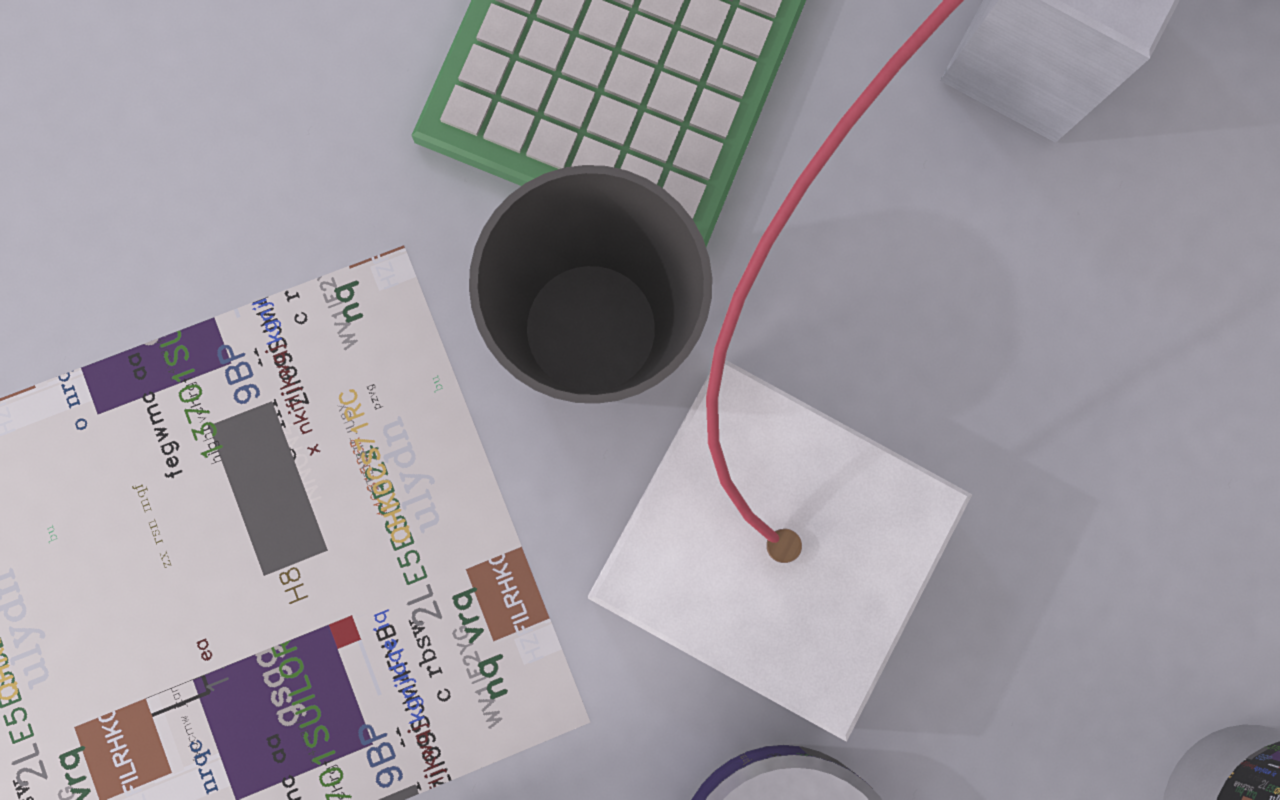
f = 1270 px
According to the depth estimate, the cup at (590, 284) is 52.5 cm from the camera.
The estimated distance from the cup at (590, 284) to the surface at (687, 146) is 6.9 cm.
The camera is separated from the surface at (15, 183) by 52.5 cm.
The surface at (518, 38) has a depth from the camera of 52.4 cm.
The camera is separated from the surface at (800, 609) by 47.1 cm.
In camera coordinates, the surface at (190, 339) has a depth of 51.9 cm.
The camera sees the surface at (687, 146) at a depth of 52.0 cm.
